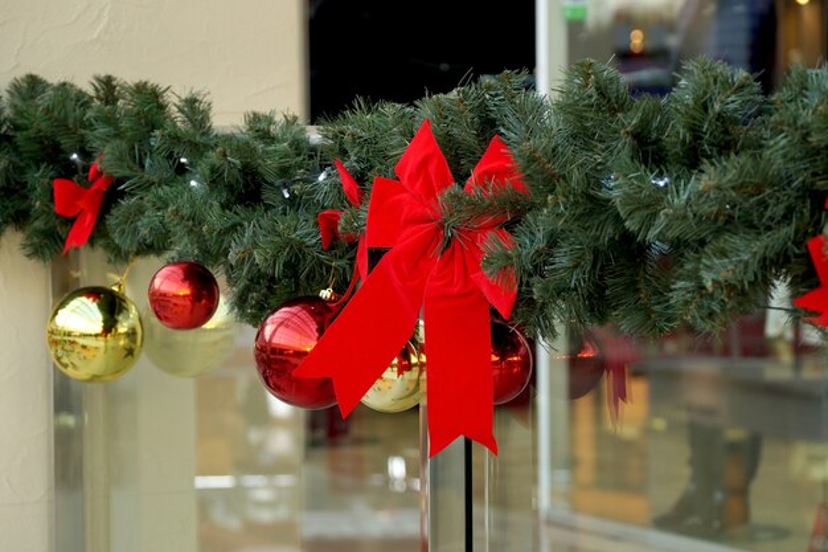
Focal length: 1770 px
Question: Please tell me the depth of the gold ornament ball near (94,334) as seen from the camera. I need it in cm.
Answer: Around 154.0 centimetres.

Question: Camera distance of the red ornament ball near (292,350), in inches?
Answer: Approximately 49.4 inches.

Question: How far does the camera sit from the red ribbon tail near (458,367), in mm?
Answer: About 1156 millimetres.

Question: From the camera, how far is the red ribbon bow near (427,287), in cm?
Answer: It's about 115.9 centimetres away.

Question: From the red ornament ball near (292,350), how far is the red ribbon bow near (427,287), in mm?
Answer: About 141 millimetres apart.

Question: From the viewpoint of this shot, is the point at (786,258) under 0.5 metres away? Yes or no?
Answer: No

